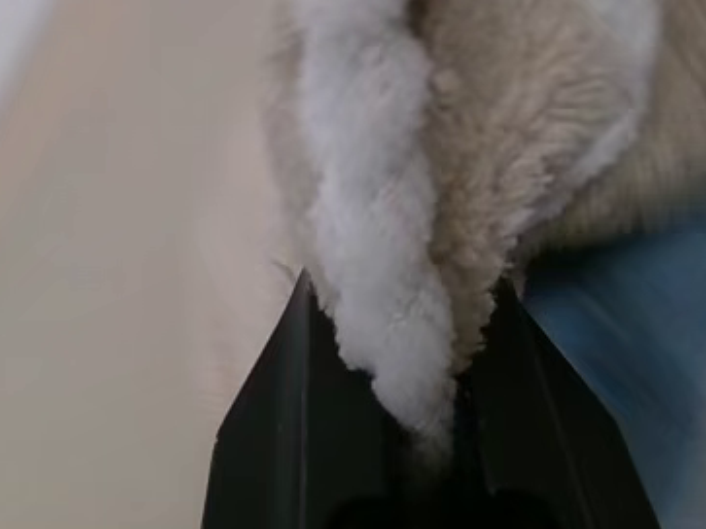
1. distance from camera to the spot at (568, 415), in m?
The spot at (568, 415) sits about 0.066 m away.
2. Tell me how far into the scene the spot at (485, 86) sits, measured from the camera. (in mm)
68 mm.
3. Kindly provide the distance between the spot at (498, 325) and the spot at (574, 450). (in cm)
My estimate is 1.2 cm.
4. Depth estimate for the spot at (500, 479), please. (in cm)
About 6.2 cm.
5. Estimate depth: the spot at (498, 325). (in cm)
Roughly 6.9 cm from the viewpoint.
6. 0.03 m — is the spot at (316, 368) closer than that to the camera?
No.
